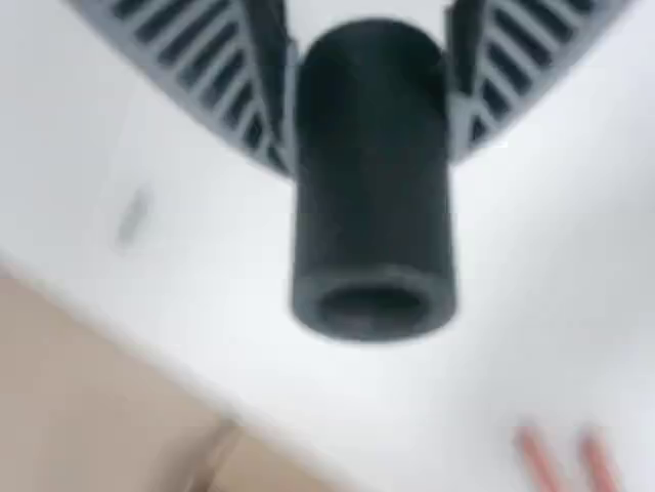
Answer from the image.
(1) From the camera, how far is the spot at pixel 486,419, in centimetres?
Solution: 33.2 cm
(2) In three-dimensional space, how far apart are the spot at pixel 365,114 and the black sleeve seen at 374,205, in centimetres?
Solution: 2.3 cm
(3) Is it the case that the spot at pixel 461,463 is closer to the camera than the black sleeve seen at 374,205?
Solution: No
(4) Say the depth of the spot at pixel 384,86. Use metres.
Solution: 0.109 m
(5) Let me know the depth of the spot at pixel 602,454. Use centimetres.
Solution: 32.3 cm
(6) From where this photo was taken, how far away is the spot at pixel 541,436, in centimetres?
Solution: 32.8 cm
